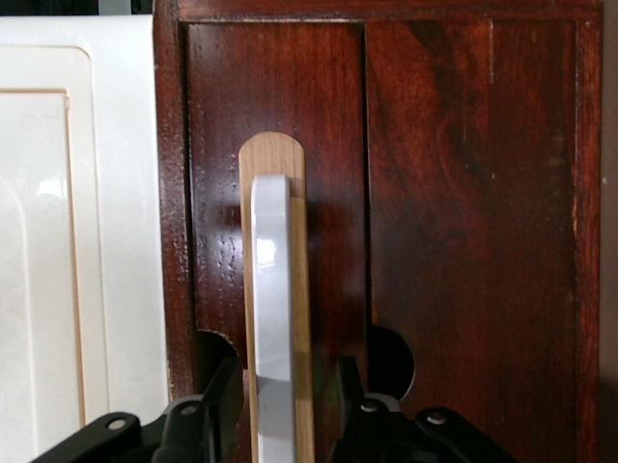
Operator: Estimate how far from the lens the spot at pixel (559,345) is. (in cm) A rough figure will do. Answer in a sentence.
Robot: The estimated depth of the spot at pixel (559,345) from the camera is 18 centimeters.
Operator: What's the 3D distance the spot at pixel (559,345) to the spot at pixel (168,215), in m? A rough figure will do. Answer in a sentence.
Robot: A string stretched from the spot at pixel (559,345) to the spot at pixel (168,215) would measure 0.19 meters.
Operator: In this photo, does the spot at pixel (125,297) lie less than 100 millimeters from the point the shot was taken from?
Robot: no
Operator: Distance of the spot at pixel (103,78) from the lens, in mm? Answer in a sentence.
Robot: The spot at pixel (103,78) lies at roughly 166 millimeters from the camera.
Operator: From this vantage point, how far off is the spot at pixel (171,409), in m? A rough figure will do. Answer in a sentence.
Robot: From where the picture was taken, the spot at pixel (171,409) is about 0.11 meters away.
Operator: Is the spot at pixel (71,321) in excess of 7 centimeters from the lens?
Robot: yes
